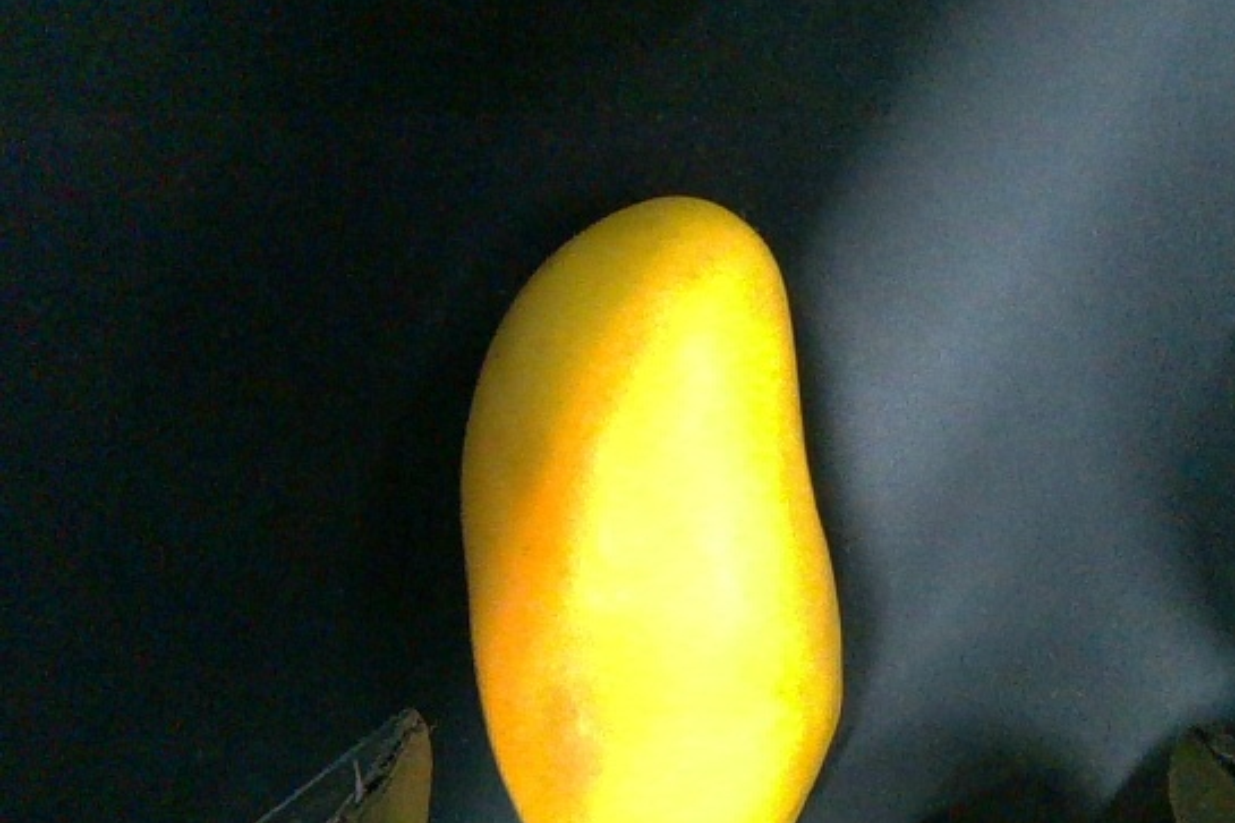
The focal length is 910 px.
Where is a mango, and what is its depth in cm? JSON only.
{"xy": [651, 549], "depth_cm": 13.6}
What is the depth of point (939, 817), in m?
0.18
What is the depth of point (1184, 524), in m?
0.17
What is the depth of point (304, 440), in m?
0.20
